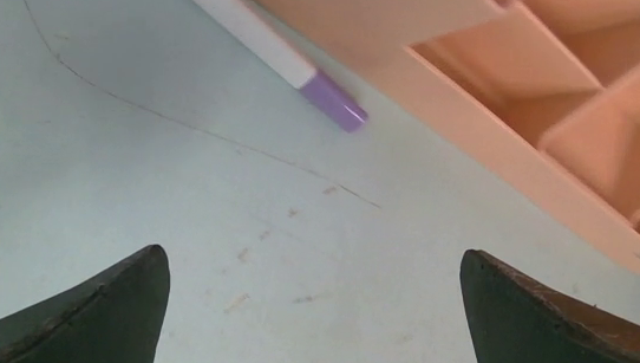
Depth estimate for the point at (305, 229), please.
~0.214m.
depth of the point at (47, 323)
~0.090m.
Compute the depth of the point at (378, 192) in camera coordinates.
~0.230m.
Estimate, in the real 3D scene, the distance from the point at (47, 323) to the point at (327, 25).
~0.140m.
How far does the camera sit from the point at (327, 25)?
~0.190m.
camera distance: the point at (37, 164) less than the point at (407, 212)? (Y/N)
Y.
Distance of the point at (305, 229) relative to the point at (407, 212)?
~0.054m.
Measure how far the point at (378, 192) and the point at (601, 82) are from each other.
~0.100m.
